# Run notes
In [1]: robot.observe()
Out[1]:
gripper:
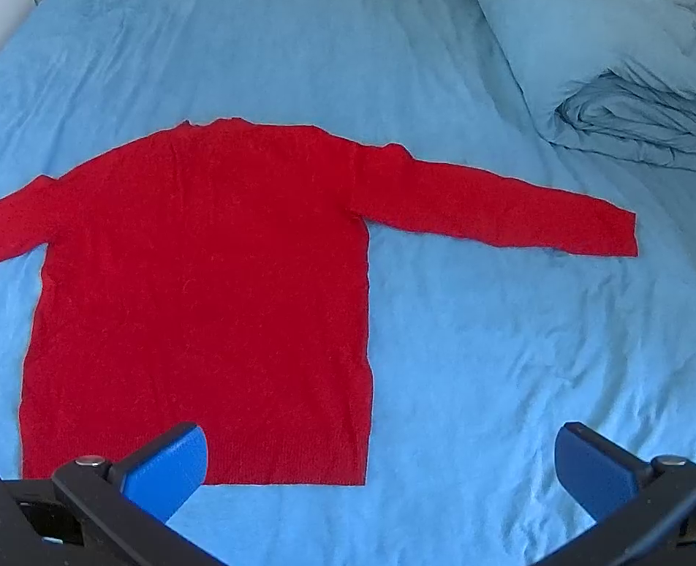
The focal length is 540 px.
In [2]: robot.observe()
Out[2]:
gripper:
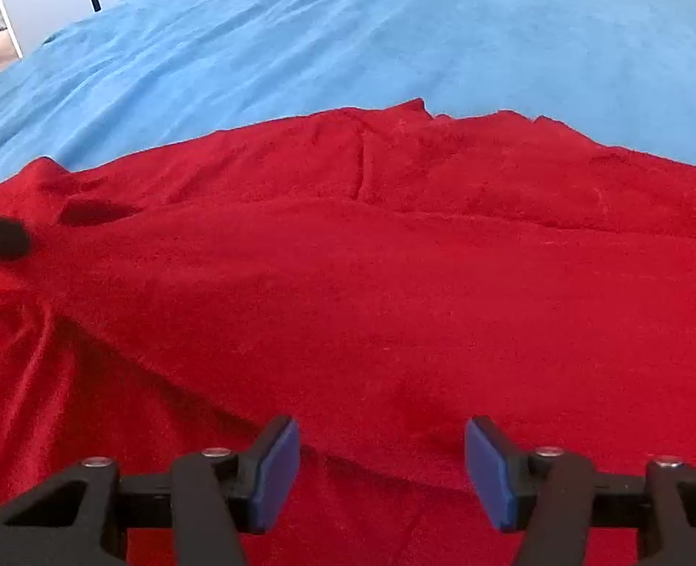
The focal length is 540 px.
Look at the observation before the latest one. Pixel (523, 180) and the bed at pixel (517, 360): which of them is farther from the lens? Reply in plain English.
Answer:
Of pixel (523, 180) and the bed at pixel (517, 360), the one sitting further away is pixel (523, 180).
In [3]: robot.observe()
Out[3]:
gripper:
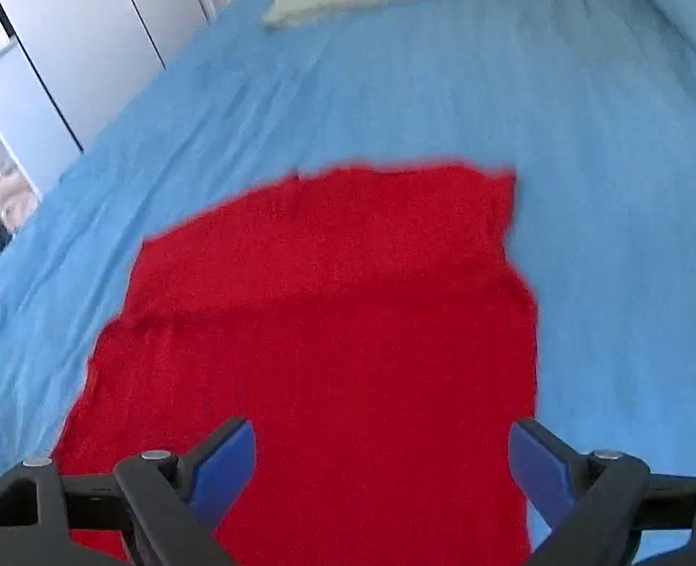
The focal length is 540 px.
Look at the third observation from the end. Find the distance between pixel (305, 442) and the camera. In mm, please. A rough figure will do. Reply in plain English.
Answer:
Looking through the camera, pixel (305, 442) is about 542 millimeters away.
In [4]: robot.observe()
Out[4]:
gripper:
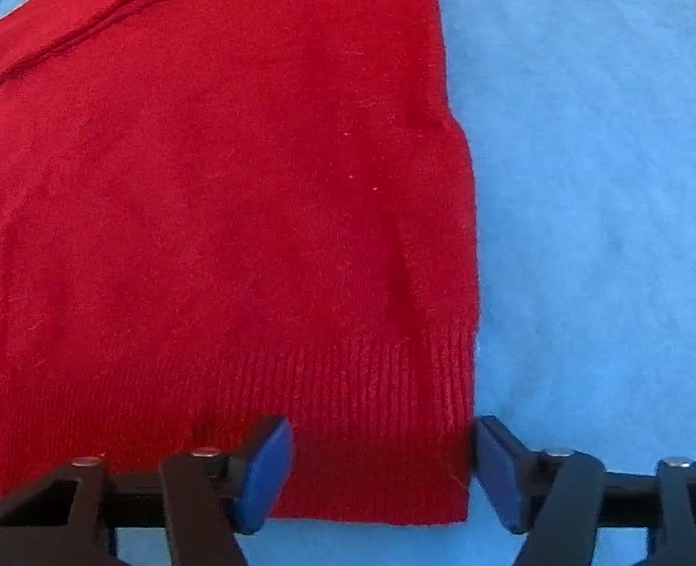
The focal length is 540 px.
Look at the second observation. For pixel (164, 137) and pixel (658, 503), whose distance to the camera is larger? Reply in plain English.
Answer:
Between pixel (164, 137) and pixel (658, 503), the one lying at greater depth is pixel (164, 137).
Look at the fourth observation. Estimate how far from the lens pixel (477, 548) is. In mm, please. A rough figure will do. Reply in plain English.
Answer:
Looking through the camera, pixel (477, 548) is about 128 millimeters away.
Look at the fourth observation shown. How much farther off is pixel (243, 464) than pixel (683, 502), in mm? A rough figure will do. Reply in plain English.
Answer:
Along the optical axis, pixel (243, 464) lies beyond pixel (683, 502) by 28 millimeters.
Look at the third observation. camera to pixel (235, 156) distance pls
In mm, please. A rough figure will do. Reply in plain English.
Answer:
Seen from the camera, pixel (235, 156) lies at a depth of 746 millimeters.
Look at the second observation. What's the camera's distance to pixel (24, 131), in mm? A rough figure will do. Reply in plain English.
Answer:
The photo places pixel (24, 131) at a depth of 370 millimeters.
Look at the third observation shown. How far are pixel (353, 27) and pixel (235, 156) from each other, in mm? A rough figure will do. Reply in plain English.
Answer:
The Euclidean distance from pixel (353, 27) to pixel (235, 156) measures 488 millimeters.
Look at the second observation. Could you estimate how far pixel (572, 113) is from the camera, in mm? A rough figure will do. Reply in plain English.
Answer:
The photo places pixel (572, 113) at a depth of 253 millimeters.
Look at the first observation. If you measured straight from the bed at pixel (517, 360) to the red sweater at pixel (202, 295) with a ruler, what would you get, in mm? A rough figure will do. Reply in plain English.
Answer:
Measured in 3D, the distance from the bed at pixel (517, 360) to the red sweater at pixel (202, 295) is 379 millimeters.
